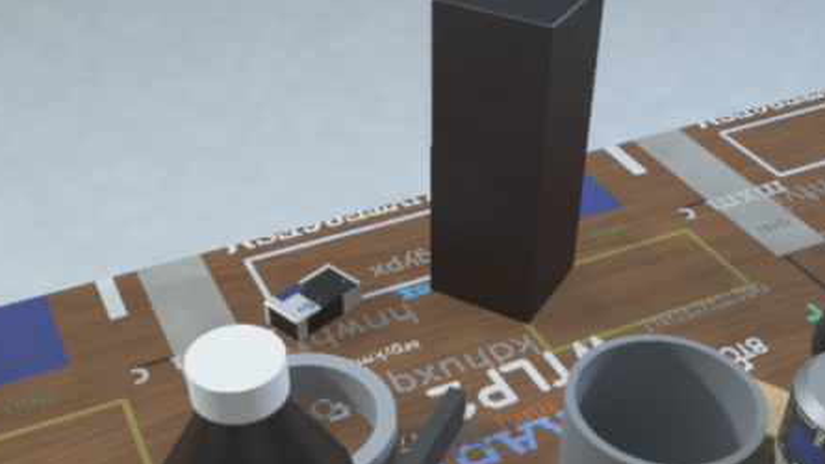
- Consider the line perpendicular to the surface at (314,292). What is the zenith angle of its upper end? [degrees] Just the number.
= 0
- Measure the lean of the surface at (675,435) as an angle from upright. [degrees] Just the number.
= 3
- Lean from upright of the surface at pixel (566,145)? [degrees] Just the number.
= 0
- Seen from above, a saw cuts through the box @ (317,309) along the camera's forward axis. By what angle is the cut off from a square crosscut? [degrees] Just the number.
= 47
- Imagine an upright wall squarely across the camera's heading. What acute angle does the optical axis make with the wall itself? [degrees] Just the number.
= 55
